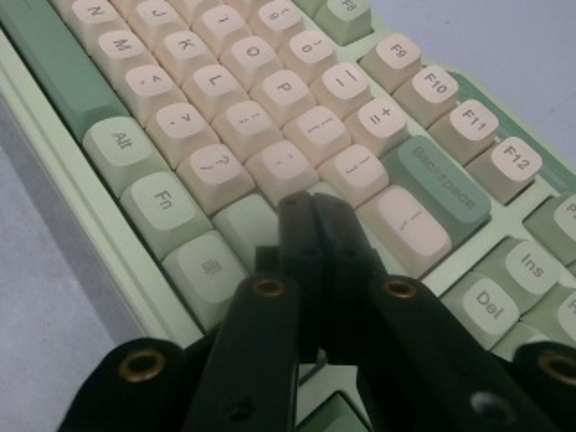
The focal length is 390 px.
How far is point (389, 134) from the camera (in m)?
0.129
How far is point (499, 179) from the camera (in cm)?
12.9
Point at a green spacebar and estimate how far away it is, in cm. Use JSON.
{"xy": [87, 103], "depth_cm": 11.8}
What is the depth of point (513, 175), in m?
0.127
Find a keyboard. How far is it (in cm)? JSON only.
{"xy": [200, 107], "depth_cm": 12.9}
